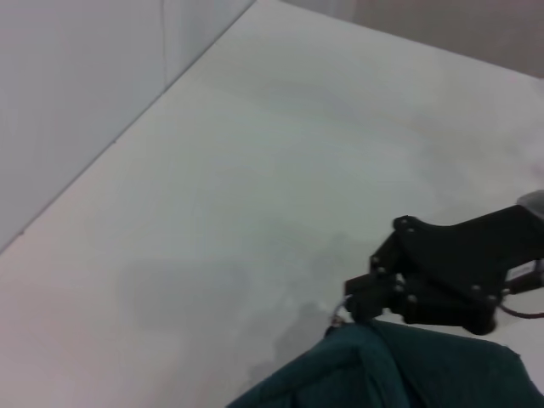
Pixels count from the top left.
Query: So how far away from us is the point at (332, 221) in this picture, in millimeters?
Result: 472 millimeters.
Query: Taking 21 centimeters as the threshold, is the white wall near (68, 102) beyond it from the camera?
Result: Yes.
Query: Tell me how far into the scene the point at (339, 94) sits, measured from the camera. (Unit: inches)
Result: 23.9 inches.
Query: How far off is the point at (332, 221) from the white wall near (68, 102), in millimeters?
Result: 246 millimeters.
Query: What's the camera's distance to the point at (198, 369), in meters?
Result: 0.362 meters.
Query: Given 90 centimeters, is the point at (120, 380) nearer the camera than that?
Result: Yes.
